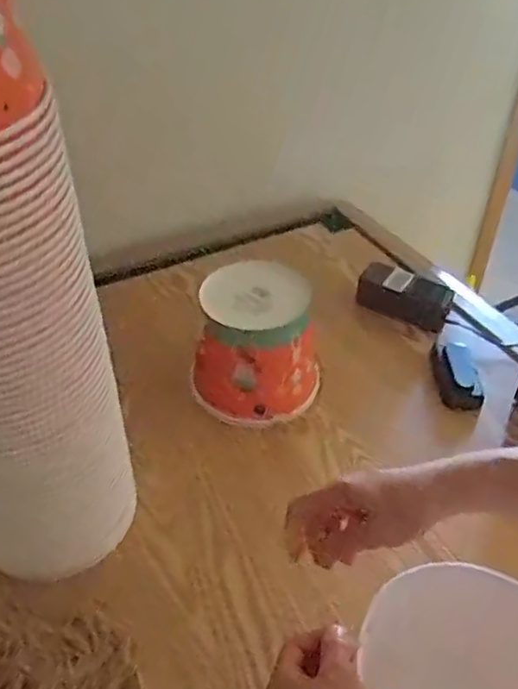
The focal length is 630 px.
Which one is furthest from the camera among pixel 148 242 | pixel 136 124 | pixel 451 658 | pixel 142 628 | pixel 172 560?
pixel 148 242

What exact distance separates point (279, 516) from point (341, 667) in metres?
0.242

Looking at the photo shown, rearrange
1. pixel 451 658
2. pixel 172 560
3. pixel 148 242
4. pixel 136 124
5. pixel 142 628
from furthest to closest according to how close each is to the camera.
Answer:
1. pixel 148 242
2. pixel 136 124
3. pixel 172 560
4. pixel 142 628
5. pixel 451 658

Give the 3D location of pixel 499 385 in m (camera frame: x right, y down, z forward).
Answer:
(0.307, 0.052, 0.812)

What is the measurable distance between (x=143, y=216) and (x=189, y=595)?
0.930 metres

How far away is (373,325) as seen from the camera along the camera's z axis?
0.899 m

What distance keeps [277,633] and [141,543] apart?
0.159m

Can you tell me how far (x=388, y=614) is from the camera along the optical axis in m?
0.465

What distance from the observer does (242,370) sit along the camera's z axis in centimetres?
70.9

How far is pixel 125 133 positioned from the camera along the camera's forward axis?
1168mm

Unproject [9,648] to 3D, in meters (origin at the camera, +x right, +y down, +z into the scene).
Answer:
(-0.214, 0.261, 0.543)

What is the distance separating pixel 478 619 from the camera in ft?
1.502

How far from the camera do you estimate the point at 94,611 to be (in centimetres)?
56.9

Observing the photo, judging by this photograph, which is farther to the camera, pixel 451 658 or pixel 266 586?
pixel 266 586

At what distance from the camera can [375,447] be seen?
2.511 feet

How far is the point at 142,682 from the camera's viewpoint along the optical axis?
0.533m

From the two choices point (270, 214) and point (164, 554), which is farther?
point (270, 214)

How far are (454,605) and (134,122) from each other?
100.6 cm

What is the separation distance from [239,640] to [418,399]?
372mm

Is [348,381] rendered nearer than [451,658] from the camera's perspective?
No

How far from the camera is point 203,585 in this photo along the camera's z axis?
0.616m

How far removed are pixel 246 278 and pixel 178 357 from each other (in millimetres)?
263

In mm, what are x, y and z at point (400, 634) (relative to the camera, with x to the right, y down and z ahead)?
(101, 208, 457)
